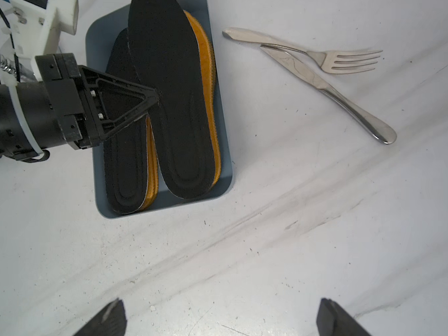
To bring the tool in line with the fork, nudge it right.
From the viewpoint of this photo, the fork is 26.3 cm away.
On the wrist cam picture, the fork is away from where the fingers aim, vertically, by 9.2 cm up.
